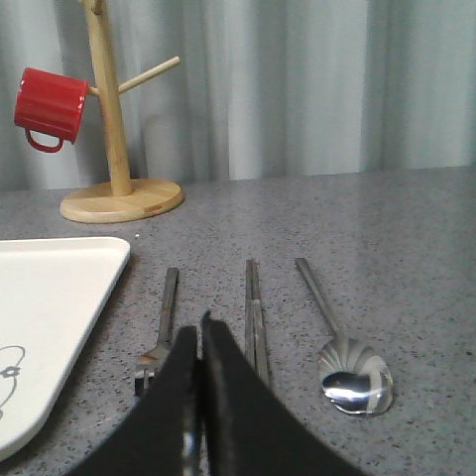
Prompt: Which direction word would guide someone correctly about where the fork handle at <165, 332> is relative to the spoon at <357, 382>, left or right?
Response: left

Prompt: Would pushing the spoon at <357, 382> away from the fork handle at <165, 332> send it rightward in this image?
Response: yes

